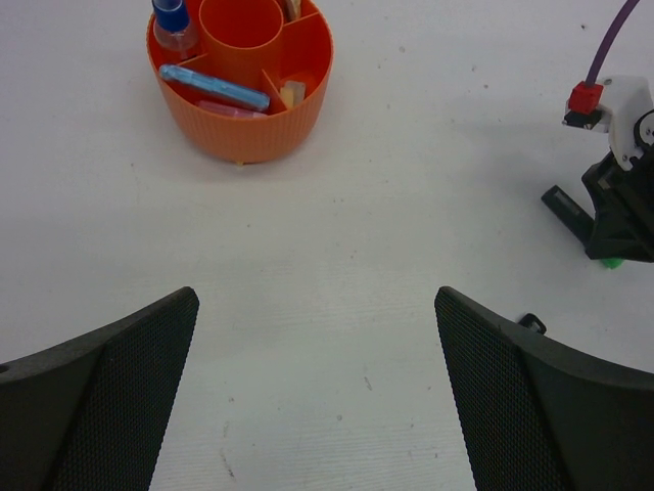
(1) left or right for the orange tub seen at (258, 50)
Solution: left
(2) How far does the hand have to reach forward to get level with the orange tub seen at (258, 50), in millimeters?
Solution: about 225 millimeters
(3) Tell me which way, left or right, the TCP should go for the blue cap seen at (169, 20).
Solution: left
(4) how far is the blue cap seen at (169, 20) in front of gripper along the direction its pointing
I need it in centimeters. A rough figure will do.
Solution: about 22 centimeters
